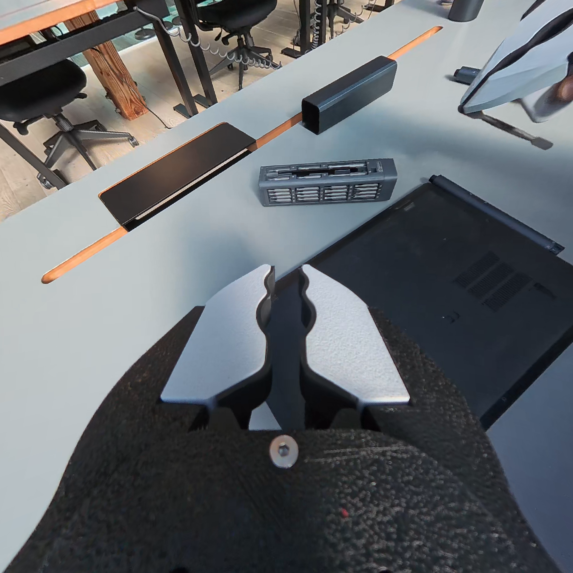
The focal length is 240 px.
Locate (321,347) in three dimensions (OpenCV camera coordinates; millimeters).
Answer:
(11, 20, 77)

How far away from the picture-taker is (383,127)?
0.40 meters

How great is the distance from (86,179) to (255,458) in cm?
52.9

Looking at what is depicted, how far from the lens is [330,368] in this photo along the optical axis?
7.0 centimetres

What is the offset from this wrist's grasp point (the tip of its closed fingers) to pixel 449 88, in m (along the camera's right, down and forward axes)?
(0.291, -0.342, 0.284)

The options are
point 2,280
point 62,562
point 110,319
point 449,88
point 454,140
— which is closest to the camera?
point 62,562

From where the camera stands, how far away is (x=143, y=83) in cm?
225.6

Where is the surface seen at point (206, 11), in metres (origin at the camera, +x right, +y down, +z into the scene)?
(-0.557, -1.928, 1.683)

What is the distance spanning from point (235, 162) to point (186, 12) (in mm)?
1815

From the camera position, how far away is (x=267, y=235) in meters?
0.31

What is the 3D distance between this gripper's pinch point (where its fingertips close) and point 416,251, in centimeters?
19.2

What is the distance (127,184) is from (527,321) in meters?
0.54

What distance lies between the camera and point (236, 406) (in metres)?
0.07

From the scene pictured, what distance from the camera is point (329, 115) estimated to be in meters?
0.39

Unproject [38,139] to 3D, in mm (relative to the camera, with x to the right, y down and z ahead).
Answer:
(-2019, -1196, 1956)

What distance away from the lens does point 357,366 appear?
0.07 meters

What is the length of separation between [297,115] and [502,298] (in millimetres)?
426

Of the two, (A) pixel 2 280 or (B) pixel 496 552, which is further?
(A) pixel 2 280

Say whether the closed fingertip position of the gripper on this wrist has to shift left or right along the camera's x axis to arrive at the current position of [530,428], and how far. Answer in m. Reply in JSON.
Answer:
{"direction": "right", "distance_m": 0.199}

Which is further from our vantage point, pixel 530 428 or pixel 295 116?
pixel 295 116

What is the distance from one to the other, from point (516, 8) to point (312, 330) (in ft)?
3.12

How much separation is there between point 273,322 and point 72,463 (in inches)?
7.74

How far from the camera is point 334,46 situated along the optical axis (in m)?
0.54

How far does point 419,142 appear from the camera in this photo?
36.9 centimetres

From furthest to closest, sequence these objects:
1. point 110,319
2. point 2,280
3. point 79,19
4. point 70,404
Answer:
1. point 79,19
2. point 2,280
3. point 110,319
4. point 70,404

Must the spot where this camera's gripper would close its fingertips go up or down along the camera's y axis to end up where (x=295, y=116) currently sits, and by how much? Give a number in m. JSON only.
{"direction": "up", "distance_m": 0.297}

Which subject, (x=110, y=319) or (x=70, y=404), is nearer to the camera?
(x=70, y=404)
